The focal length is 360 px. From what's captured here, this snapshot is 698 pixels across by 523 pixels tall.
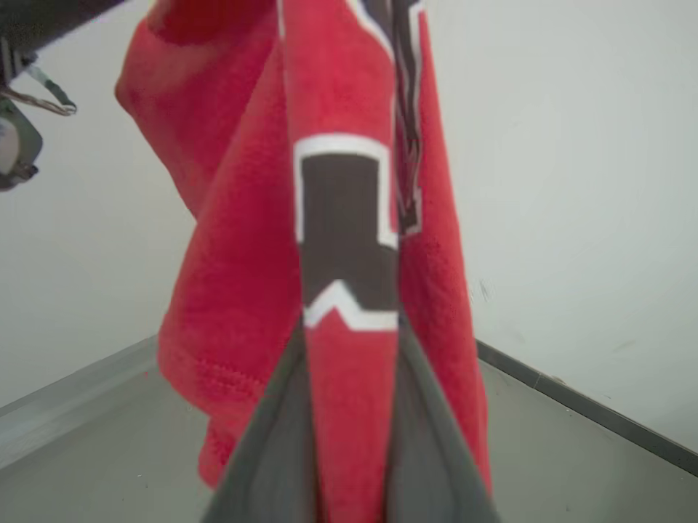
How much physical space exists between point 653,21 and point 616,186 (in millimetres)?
214

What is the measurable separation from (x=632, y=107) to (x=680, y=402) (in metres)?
0.464

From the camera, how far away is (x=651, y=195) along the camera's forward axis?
21.17 inches

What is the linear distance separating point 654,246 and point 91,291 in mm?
930

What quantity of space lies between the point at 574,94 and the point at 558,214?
0.182 meters

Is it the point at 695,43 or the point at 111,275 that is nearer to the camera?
the point at 695,43

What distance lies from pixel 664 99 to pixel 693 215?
6.49 inches

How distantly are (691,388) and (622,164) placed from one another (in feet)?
1.208

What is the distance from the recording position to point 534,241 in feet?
2.144

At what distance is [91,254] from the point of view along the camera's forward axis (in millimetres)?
608

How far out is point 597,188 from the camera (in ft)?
1.898

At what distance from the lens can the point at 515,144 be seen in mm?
633

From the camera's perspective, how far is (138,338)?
714 mm

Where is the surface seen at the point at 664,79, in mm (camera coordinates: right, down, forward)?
(422, -243, 497)

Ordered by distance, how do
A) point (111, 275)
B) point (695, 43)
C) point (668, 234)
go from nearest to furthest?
point (695, 43) < point (668, 234) < point (111, 275)

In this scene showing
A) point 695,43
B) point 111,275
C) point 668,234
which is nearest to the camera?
point 695,43

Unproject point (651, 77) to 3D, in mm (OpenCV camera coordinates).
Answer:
(410, -250, 506)

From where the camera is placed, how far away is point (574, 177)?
595 millimetres

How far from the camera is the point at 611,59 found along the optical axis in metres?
0.525

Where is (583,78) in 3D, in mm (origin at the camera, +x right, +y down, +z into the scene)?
(344, -270, 553)

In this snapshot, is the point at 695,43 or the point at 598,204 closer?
the point at 695,43

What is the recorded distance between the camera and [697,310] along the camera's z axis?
529 mm

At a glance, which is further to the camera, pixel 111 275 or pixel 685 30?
pixel 111 275
